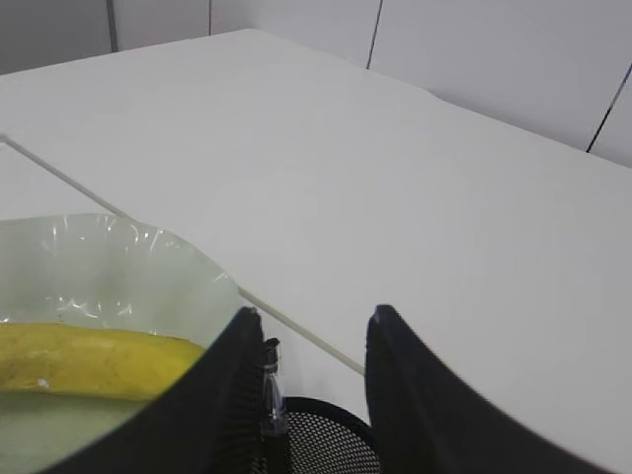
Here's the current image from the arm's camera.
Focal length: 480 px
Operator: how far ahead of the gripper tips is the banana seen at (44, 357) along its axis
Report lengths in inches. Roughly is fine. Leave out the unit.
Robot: 5
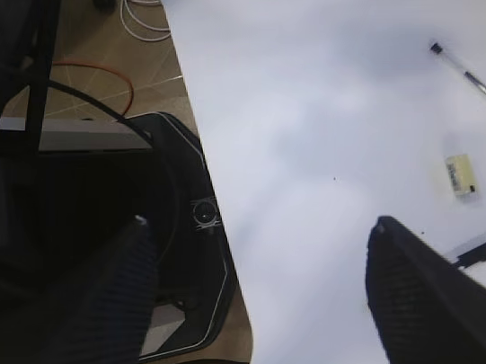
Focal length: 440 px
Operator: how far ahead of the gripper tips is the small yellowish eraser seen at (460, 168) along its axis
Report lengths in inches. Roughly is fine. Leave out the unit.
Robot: 8
